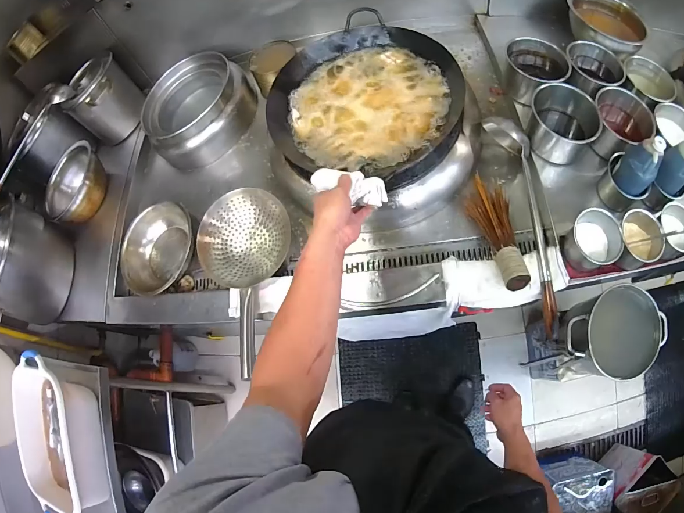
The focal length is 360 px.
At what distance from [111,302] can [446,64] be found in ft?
3.663

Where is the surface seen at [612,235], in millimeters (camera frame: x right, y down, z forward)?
(552, -37, 582)

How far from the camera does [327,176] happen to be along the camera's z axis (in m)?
0.604

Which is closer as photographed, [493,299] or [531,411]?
[493,299]

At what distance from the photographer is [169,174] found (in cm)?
106.3

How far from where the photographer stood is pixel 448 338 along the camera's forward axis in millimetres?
1373

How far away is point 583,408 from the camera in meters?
1.205

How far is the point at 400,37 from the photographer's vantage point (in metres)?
0.768

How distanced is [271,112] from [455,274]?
1.766 feet

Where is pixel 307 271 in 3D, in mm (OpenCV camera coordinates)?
(-45, 19, 466)

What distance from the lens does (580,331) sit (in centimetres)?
77.0

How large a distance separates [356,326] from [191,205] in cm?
59.0

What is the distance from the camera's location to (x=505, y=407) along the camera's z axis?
597mm

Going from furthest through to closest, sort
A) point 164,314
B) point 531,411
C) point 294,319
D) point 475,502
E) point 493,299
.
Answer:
point 531,411, point 164,314, point 493,299, point 294,319, point 475,502

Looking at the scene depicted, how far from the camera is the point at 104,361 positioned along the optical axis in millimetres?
1492

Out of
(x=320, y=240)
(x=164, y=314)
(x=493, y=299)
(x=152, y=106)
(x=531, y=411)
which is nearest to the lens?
(x=320, y=240)

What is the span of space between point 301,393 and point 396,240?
52.3 cm

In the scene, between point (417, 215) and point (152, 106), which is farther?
point (152, 106)

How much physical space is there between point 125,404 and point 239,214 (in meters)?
1.209

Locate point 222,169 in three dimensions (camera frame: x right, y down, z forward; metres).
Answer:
(-0.369, -0.258, 1.026)

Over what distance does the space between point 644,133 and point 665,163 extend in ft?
0.645

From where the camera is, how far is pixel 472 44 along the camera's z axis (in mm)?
940

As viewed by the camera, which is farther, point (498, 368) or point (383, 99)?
point (498, 368)
